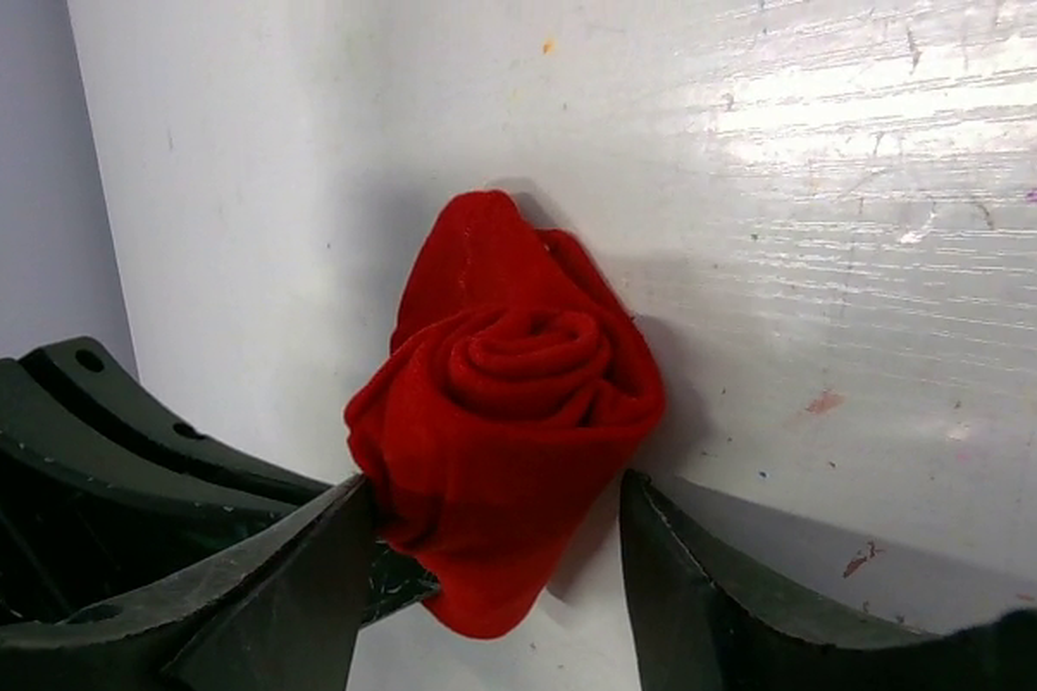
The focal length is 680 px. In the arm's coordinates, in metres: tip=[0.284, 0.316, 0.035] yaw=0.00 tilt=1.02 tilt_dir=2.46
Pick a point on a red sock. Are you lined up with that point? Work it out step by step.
Red sock: pixel (507, 416)
Going straight down, the gripper lands at: (579, 467)
Error right in the picture ≈ 0.015 m (measured parallel to the ground, though from here the point appears left of the landing spot)
Error up in the picture ≈ 0.023 m
Picture right, in the arm's axes = (cos(yaw), sin(yaw)) = (cos(0.00), sin(0.00)) = (1.000, 0.000)
Picture up, in the arm's axes = (-sin(yaw), cos(yaw)) = (0.000, 1.000)
Move = error right × picture right + error up × picture up = 0.015 × (1.000, 0.000) + 0.023 × (0.000, 1.000) = (0.015, 0.023) m
Target = tip + move = (0.284, 0.316) + (0.015, 0.023) = (0.299, 0.339) m
Length of the move = √(0.015² + 0.023²) = 0.027 m
Lined up (within 0.02 m)? 0.027 ≥ 0.02, so no
